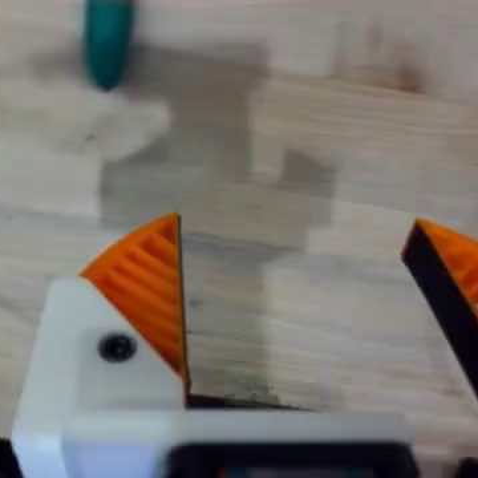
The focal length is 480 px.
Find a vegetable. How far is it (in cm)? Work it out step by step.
Pixel: (110, 39)
Endpoints: (82, 44), (128, 46)
Apparent size = sqrt((128 - 82)^2 + (46 - 44)^2) = 46 px
Real size ≈ 3.3 cm
Distance = focal length * real size / apparent size = 480 * 3.3 / 46 = 34.4 cm
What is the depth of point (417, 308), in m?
0.420
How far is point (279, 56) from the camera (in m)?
0.382
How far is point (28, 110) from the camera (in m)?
0.377
